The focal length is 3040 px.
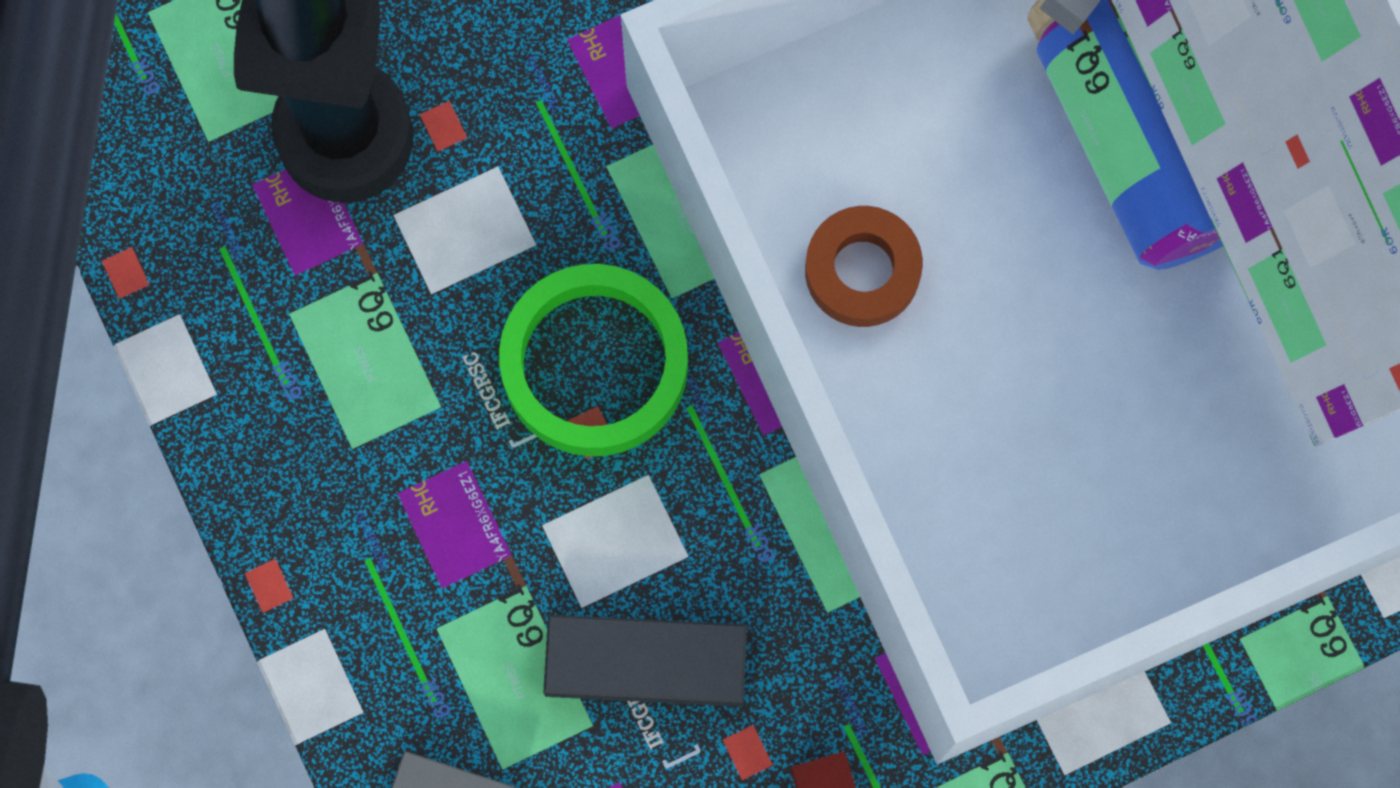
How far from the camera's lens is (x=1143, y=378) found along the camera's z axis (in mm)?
1610

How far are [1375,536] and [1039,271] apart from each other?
0.813 ft

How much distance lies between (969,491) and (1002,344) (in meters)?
0.081

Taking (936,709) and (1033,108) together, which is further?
(1033,108)

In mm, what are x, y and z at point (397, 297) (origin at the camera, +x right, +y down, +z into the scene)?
(-162, -52, 1623)

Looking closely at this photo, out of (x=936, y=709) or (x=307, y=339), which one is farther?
(x=307, y=339)

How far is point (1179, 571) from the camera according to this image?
1589 mm

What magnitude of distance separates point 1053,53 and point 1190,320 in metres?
0.161

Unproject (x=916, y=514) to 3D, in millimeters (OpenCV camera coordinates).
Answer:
(114, 63, 1595)

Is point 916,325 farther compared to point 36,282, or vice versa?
point 916,325

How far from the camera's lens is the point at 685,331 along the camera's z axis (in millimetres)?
1619

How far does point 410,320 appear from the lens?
162.0 cm

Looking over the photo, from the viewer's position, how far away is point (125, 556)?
7.426ft

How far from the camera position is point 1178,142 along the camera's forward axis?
5.065 ft

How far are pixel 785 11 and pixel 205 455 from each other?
385 millimetres

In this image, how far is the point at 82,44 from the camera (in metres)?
0.968

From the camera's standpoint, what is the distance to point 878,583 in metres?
1.486
